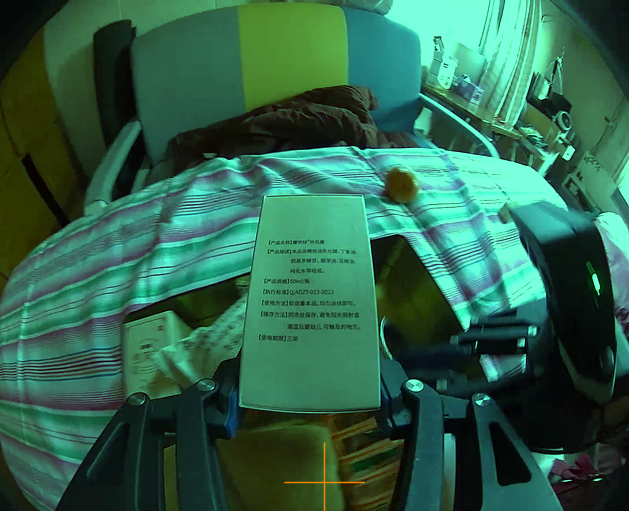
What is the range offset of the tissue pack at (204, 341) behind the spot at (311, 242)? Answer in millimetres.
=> Something like 39 mm.
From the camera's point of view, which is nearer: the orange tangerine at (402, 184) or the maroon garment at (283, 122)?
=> Looks like the orange tangerine.
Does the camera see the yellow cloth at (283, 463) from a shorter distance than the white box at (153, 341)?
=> Yes.
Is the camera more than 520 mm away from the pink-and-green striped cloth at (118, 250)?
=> No.
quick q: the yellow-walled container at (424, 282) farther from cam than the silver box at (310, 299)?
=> Yes.
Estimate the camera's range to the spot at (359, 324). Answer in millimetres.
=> It's 89 mm away.
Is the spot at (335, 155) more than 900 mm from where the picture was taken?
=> No.
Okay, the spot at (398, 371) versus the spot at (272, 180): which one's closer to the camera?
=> Looks like the spot at (398, 371).
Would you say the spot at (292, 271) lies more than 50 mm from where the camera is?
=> Yes.
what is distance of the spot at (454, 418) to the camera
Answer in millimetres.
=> Depth: 62 mm.
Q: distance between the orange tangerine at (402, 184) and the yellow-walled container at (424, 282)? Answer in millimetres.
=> It comes to 160 mm.
